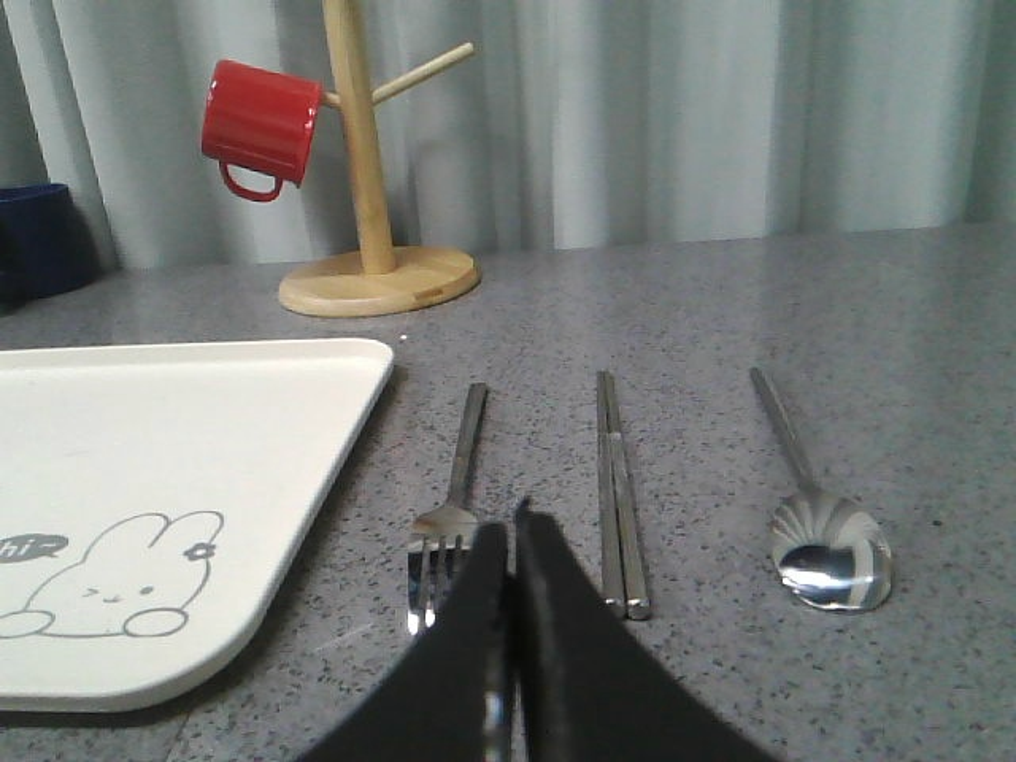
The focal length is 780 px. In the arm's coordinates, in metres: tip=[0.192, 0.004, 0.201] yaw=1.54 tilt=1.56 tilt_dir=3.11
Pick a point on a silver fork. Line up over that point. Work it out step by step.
Silver fork: at (442, 531)
Spot straight below the gripper: below the image
Error right in the image ≈ -0.033 m
Error up in the image ≈ 0.140 m
Image right, in the arm's axes = (cos(yaw), sin(yaw)) = (cos(1.54), sin(1.54)) = (0.031, 1.000)
Image up, in the arm's axes = (-sin(yaw), cos(yaw)) = (-1.000, 0.031)
Move = error right · image right + error up · image up = -0.033 · (0.031, 1.000) + 0.140 · (-1.000, 0.031) = (-0.141, -0.029) m
Goal = tip + move = (0.192, 0.004) + (-0.141, -0.029) = (0.051, -0.025) m
Length of the move = √((-0.141)² + (-0.029)²) = 0.144 m
Lined up to begin with (within 0.02 m)? 0.144 ≥ 0.02, so no
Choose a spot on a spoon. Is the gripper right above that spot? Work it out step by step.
Spoon: at (831, 548)
Spot straight below the gripper: below the image
Error right in the image ≈ 0.094 m
Error up in the image ≈ 0.119 m
Image right, in the arm's axes = (cos(yaw), sin(yaw)) = (cos(1.54), sin(1.54)) = (0.031, 1.000)
Image up, in the arm's axes = (-sin(yaw), cos(yaw)) = (-1.000, 0.031)
Move = error right · image right + error up · image up = 0.094 · (0.031, 1.000) + 0.119 · (-1.000, 0.031) = (-0.116, 0.098) m
Goal = tip + move = (0.192, 0.004) + (-0.116, 0.098) = (0.076, 0.102) m
Length of the move = √((-0.116)² + 0.098²) = 0.152 m
Lined up (within 0.02 m)? 0.152 ≥ 0.02, so no
